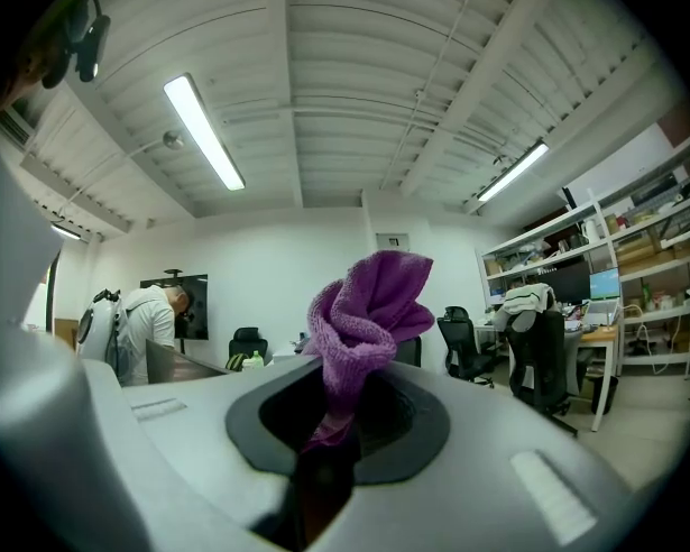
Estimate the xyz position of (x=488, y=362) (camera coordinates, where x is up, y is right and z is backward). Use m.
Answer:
(-0.870, 1.426, -1.259)

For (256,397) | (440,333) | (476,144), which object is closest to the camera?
(256,397)

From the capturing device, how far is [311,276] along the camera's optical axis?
1983 millimetres

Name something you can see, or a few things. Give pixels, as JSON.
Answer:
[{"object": "cloth", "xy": [365, 318]}]

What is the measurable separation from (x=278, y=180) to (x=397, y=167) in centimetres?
145.9

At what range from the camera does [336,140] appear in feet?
4.625

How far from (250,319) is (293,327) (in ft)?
1.697

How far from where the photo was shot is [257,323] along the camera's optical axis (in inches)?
70.60

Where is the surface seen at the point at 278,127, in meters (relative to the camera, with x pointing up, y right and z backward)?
(1.329, -0.598, -1.168)

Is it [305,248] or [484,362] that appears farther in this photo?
[305,248]

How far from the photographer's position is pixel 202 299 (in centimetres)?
142.5

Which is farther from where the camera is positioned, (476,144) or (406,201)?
(406,201)

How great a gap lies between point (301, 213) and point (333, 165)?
0.753 meters

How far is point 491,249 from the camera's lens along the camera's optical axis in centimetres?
203.9

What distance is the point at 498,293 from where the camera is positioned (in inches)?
79.93

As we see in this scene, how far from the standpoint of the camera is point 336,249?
2.092 meters

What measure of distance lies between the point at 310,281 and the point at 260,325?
2.559 ft

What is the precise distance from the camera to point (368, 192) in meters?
2.110
